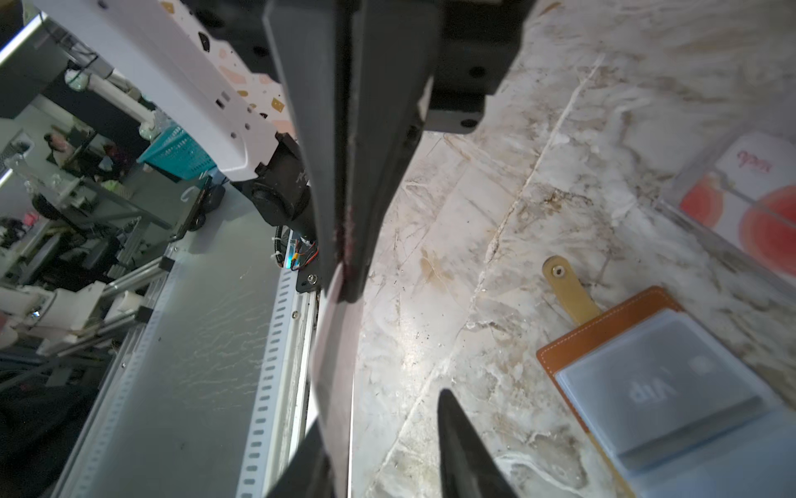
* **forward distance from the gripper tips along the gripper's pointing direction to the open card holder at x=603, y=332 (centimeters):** 10.1
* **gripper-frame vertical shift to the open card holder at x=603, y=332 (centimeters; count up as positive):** -6.5
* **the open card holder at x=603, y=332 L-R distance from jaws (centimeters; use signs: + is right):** +16.5
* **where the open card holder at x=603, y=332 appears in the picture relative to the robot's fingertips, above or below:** above
